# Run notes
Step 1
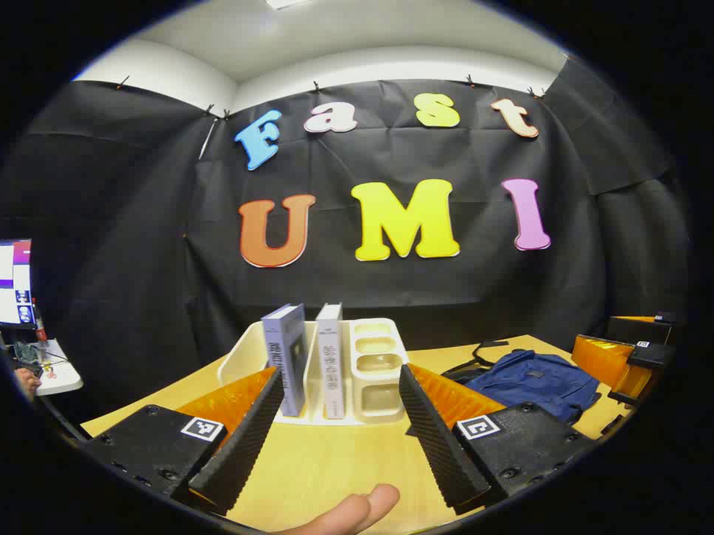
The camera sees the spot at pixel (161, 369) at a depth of 58.2 centimetres.
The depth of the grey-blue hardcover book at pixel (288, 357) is 36.7 centimetres.
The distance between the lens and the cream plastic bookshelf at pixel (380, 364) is 39.5 centimetres.
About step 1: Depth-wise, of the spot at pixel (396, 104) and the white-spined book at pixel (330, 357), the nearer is the white-spined book at pixel (330, 357).
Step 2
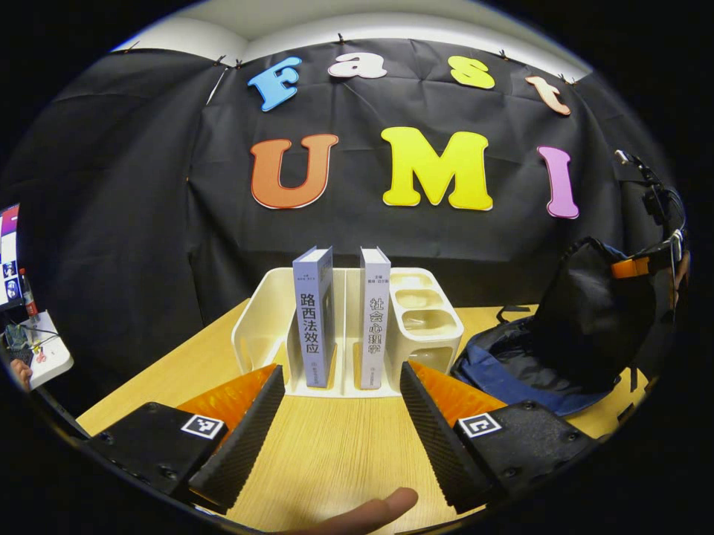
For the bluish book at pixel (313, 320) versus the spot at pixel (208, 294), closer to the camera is the bluish book at pixel (313, 320).
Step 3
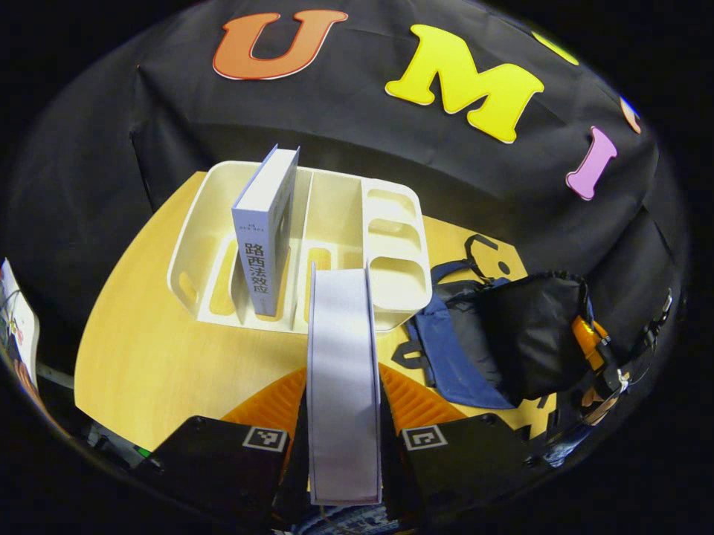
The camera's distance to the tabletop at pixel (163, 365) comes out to 23.7 centimetres.
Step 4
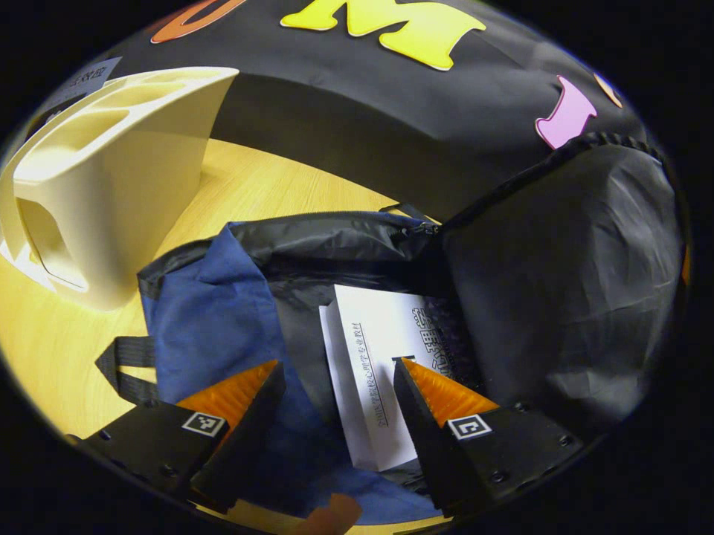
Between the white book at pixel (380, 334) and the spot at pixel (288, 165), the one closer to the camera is the white book at pixel (380, 334).
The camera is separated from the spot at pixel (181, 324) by 11.6 centimetres.
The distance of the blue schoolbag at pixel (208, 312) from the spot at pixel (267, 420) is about 8.8 centimetres.
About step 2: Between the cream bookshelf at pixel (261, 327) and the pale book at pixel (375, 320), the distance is 21.8 centimetres.
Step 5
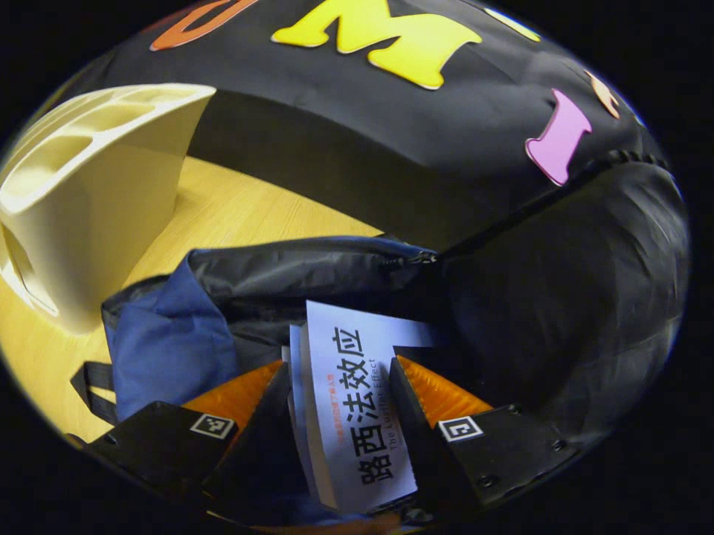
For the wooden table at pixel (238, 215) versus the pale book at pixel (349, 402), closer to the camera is the pale book.
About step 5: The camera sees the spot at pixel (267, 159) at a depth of 37.9 centimetres.
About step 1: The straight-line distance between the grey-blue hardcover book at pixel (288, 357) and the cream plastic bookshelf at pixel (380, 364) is 16.5 centimetres.
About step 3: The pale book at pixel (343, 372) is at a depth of 10.2 centimetres.
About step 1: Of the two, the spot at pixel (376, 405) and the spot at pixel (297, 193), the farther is the spot at pixel (297, 193).
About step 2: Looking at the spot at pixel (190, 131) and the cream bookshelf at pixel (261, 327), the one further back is the spot at pixel (190, 131).
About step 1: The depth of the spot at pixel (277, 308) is 77.7 centimetres.
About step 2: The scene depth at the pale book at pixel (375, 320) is 30.6 centimetres.
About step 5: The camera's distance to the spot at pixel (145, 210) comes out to 14.1 centimetres.
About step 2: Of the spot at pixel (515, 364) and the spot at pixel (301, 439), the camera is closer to the spot at pixel (301, 439).
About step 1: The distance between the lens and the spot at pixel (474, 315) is 71.3 centimetres.
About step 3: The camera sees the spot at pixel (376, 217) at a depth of 34.7 centimetres.
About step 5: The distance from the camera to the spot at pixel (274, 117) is 31.4 centimetres.
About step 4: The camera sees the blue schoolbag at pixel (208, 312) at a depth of 13.3 centimetres.
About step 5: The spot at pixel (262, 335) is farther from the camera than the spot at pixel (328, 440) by 8.4 centimetres.
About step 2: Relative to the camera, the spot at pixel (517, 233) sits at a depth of 61.7 centimetres.
